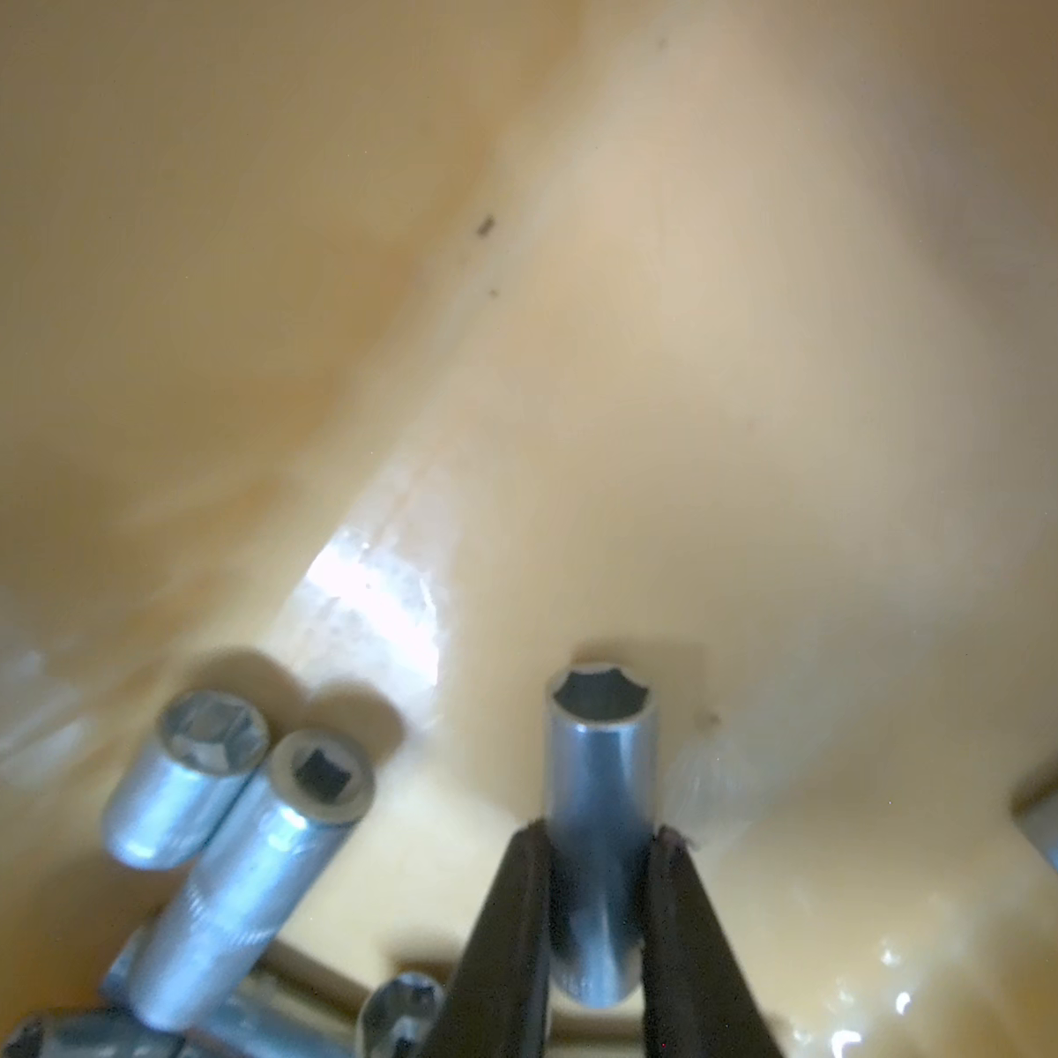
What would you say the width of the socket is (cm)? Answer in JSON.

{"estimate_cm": 1.5}

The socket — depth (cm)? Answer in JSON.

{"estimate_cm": 8.4}

